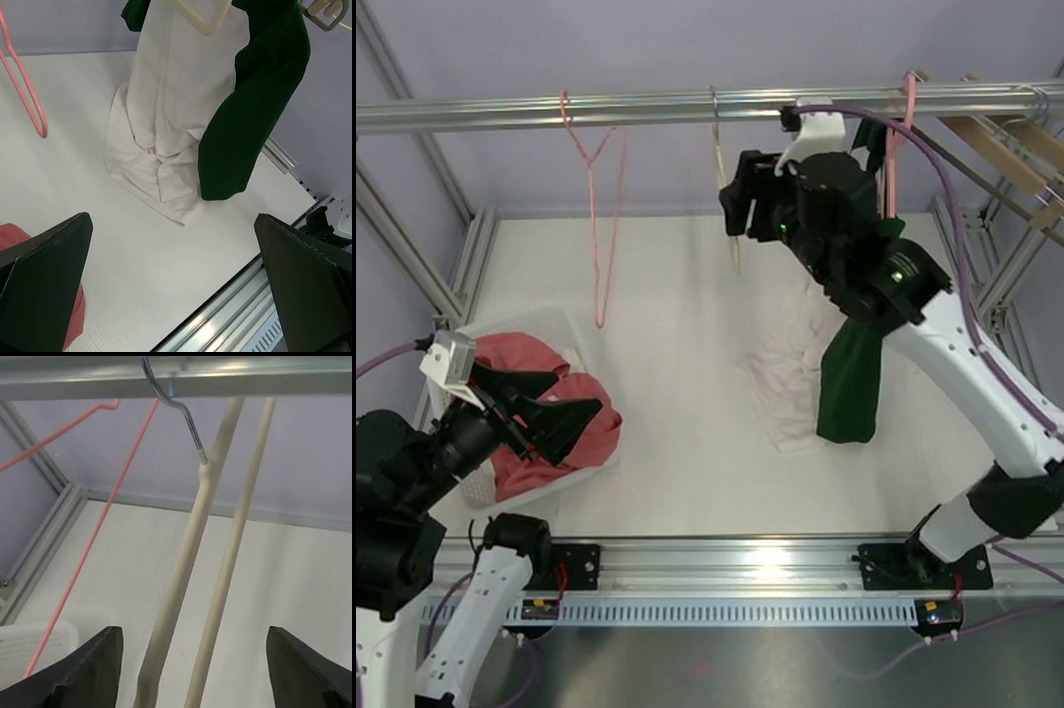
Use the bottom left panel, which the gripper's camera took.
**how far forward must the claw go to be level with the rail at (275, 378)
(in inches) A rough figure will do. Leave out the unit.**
2

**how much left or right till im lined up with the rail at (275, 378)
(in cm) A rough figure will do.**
right by 3

